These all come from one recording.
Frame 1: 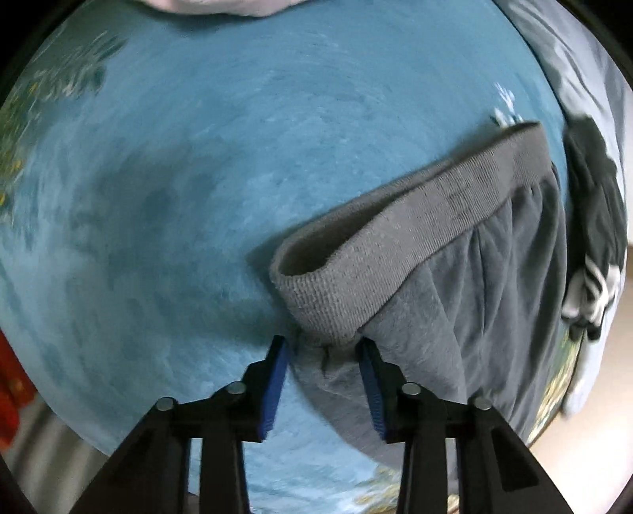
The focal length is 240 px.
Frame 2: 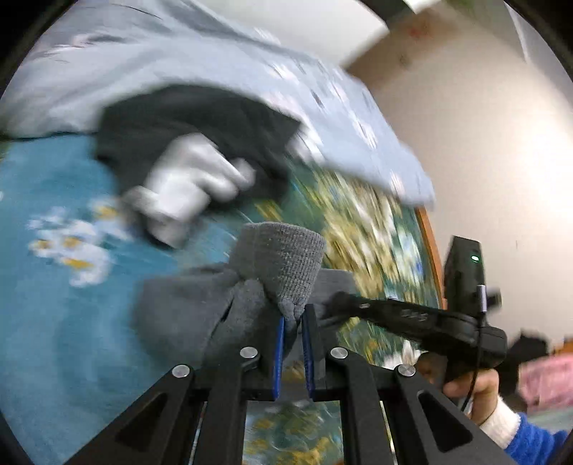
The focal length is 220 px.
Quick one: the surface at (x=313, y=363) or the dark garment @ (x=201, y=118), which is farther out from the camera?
The dark garment @ (x=201, y=118)
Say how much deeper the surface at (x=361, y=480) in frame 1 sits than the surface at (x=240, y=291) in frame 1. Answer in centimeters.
7.0cm
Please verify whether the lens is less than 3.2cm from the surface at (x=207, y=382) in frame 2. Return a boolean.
False
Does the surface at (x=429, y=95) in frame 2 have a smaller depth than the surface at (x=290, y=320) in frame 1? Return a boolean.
False
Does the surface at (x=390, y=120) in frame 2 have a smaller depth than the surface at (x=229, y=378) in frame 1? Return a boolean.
False
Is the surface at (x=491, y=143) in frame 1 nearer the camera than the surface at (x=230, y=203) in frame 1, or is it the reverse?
The surface at (x=230, y=203) in frame 1
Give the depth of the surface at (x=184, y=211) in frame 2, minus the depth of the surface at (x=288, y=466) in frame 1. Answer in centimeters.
9.9cm
